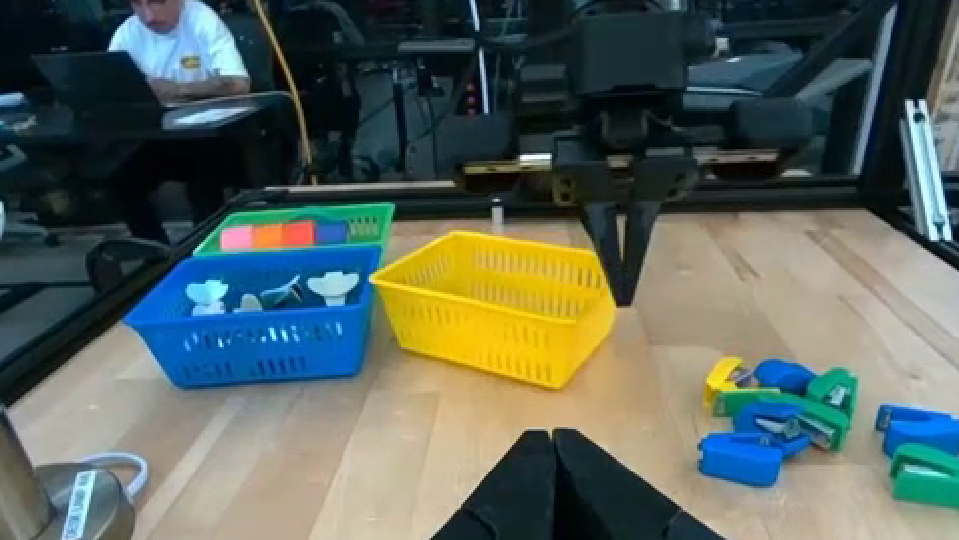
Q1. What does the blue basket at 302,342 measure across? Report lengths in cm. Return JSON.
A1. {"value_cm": 14.6}

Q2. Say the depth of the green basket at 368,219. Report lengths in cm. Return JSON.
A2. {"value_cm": 58.7}

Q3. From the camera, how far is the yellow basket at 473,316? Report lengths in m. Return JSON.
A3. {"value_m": 0.404}

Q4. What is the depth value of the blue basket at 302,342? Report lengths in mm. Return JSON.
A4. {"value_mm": 411}

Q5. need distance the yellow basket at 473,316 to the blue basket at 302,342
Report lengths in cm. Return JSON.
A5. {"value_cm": 11.1}

